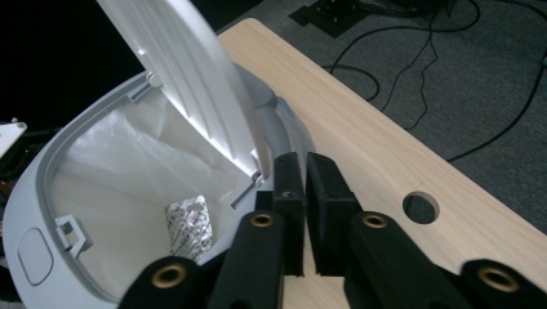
Give a pixel on a foil blister pack, and its distance along the optical axis in cm. Don't guess: give 'null' if it isn't shown.
=> (190, 225), 30.7 cm
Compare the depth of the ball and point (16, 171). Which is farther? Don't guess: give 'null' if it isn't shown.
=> null
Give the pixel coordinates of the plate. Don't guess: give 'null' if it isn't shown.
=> null
Is point (444, 95) or point (21, 152) the nearer one?
=> point (21, 152)
